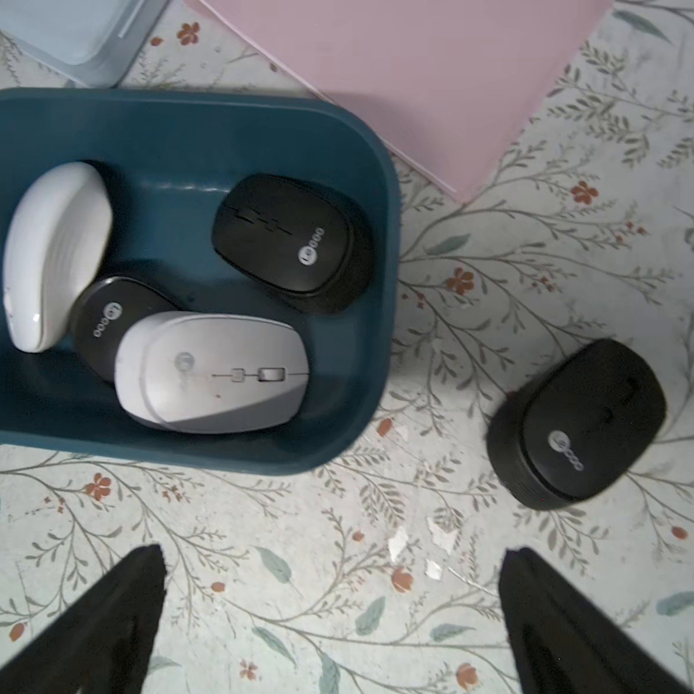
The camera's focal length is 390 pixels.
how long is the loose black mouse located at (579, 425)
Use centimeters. 9.9 centimeters
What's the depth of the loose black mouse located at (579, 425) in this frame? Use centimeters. 19.8 centimeters
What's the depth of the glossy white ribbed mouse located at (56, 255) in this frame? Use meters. 0.215 meters
